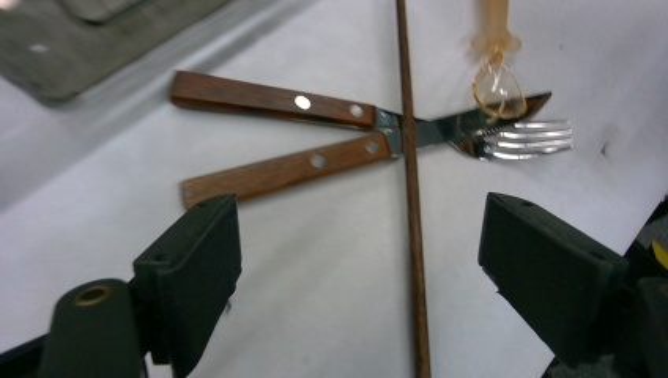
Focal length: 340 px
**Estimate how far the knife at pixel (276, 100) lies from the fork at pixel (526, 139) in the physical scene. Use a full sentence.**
As the crow flies, the fork at pixel (526, 139) to the knife at pixel (276, 100) is 14.1 centimeters.

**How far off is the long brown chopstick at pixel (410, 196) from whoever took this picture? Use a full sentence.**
The range from the camera to the long brown chopstick at pixel (410, 196) is 16.9 centimeters.

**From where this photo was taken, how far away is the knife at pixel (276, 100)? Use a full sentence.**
The distance between the lens and the knife at pixel (276, 100) is 16.4 centimeters.

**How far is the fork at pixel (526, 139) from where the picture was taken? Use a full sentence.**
The distance from the camera to the fork at pixel (526, 139) is 19.3 centimeters.

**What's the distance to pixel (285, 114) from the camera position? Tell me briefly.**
The camera's distance to pixel (285, 114) comes out to 16.5 centimeters.

